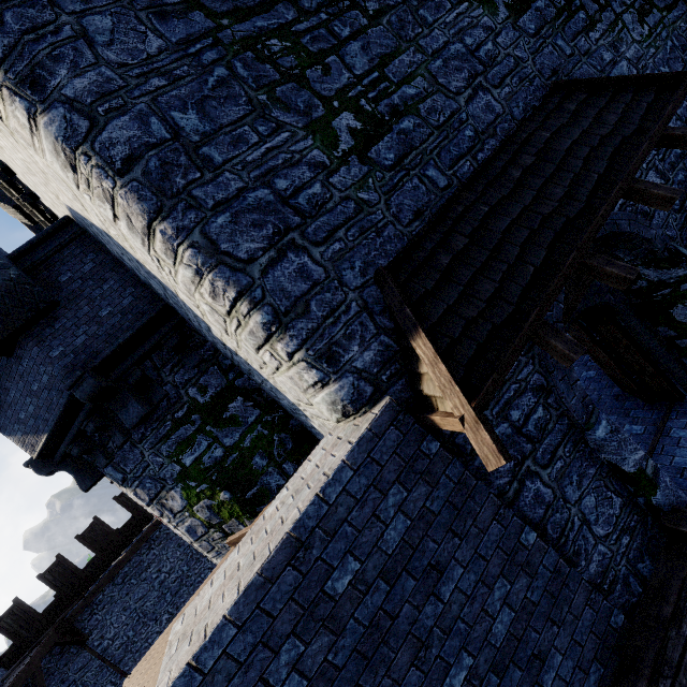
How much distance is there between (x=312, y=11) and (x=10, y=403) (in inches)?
353

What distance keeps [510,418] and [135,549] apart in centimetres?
1746

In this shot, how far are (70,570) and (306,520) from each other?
1869 cm

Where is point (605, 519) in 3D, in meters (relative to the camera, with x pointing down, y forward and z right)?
(2.11, 4.13, 3.15)

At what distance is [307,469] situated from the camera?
3.74 meters

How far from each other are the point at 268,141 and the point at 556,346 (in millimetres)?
3459

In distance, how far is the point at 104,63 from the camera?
318 cm

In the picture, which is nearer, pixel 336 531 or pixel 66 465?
pixel 336 531

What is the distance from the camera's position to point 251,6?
3.72m

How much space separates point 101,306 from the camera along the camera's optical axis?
22.2 ft

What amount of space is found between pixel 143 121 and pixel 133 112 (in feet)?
0.38

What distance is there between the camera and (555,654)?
11.6 ft

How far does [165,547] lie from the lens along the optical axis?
15344 millimetres

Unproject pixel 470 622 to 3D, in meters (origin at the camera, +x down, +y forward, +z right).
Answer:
(2.69, 3.32, 1.23)

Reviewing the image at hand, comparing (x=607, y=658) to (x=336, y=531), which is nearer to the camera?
(x=336, y=531)

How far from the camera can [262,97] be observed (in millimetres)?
3602

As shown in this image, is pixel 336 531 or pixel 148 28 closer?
pixel 336 531

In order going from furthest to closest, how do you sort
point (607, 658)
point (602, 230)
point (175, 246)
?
point (602, 230) > point (607, 658) > point (175, 246)

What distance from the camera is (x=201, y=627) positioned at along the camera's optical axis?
2.87 m

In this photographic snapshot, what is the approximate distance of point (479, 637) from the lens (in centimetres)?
332

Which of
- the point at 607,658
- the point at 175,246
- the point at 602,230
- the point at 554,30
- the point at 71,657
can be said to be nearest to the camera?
the point at 175,246

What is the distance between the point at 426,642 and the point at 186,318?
6326mm

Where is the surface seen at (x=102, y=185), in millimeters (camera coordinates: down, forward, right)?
(-1502, 3258, -2286)
